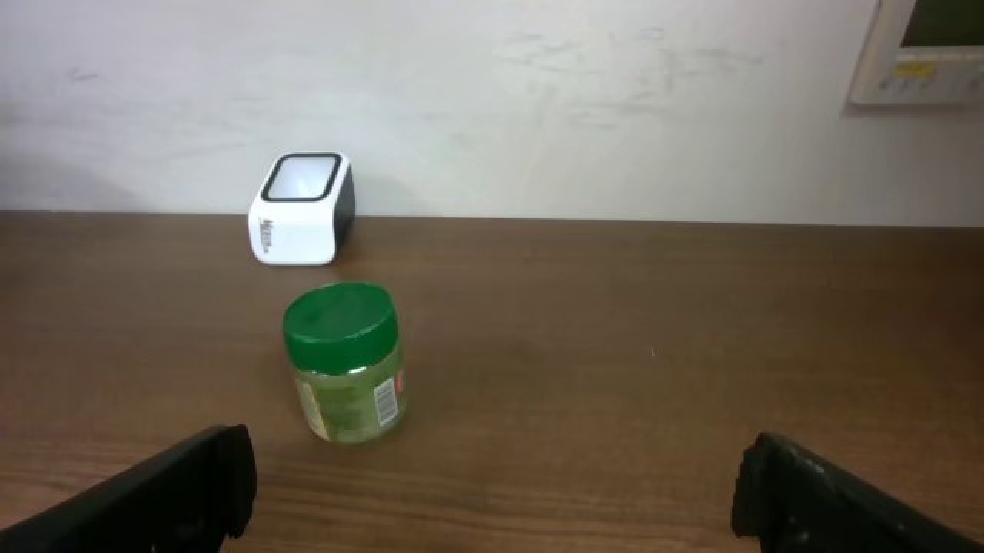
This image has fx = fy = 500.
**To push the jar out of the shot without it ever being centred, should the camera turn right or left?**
right

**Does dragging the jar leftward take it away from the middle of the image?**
yes

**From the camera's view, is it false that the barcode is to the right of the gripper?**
yes

